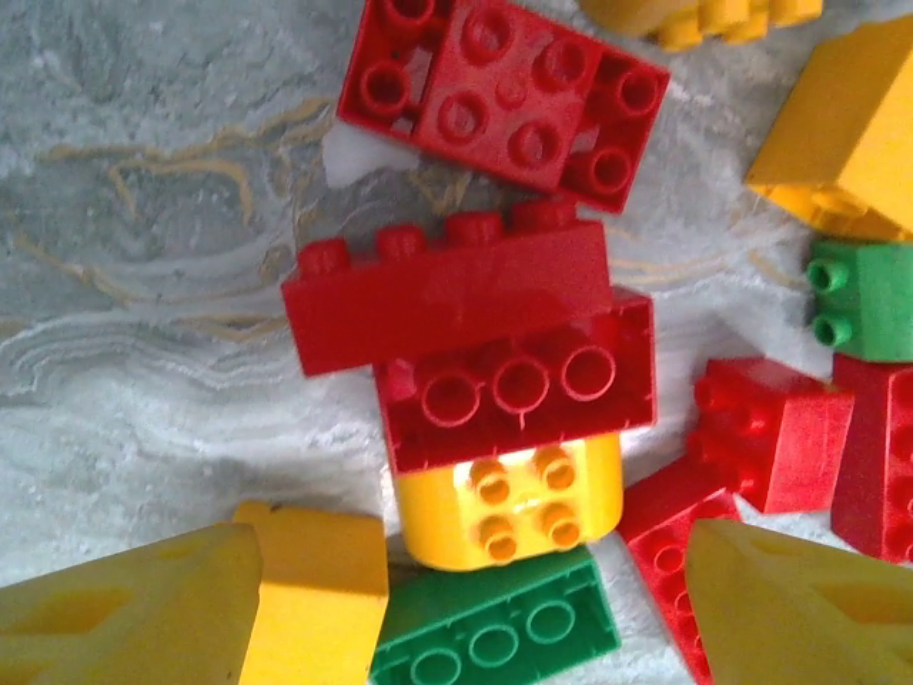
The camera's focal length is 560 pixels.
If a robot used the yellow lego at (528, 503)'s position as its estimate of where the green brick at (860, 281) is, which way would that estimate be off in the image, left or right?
left
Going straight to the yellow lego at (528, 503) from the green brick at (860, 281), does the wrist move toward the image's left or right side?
left
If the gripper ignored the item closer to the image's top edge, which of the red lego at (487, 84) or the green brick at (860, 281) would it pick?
the green brick
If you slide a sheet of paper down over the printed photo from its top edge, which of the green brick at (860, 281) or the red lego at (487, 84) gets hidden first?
the red lego
